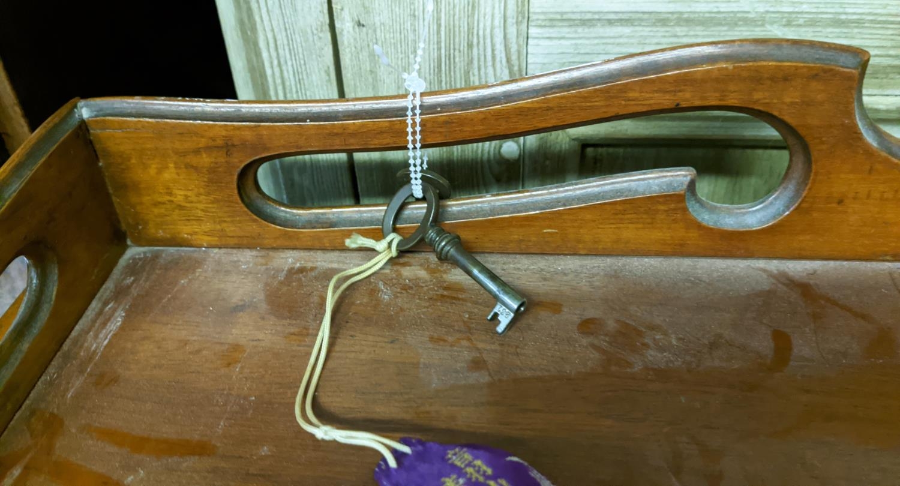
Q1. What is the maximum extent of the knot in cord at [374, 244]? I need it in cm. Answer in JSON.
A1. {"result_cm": 2.5}

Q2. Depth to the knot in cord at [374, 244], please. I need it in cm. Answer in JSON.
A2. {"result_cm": 39.5}

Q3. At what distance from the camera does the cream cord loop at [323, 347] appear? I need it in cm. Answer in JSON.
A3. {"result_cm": 35.4}

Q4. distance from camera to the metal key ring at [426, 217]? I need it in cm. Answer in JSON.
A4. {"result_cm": 38.5}

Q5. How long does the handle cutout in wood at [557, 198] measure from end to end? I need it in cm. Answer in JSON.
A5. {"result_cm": 25.1}

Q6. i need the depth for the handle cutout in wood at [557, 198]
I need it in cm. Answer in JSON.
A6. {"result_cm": 38.0}

